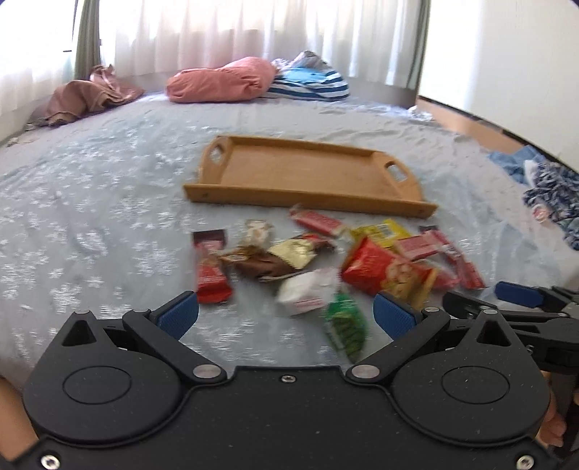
> What distance separates the red bar seen at [211, 279] from the camera? A rough figure will do. Spell it out.
two hundred twenty-five millimetres
> The red peanut bag seen at [384, 269] is how far from the camera? A rough figure will do. Spell it out.
two hundred twenty-nine millimetres
> Can you estimate how far the empty wooden tray seen at [202, 191] is from the pink pillow seen at [220, 81]? A rough figure will do. Spell it out.
nine hundred twenty-eight millimetres
> Estimate how far from the lens the striped cushion seen at [311, 85] is. A rough figure will do. Spell it out.
one thousand two hundred ninety-one millimetres
> Let me know the depth of the point at [81, 222]. A rough figure will do. Spell it out.
two hundred eighty-three millimetres
> Camera distance of the point at [461, 313]? A rough figure will do. Spell it out.
one hundred fifty-nine millimetres
> Tell me the distance from the viewpoint to the green pea packet seen at [345, 327]. A rough figure will do. Spell it out.
one hundred eighty-two millimetres
> Estimate depth: the brown cloth seen at [86, 96]. A rough figure will do. Spell it out.
eight hundred seventy-seven millimetres
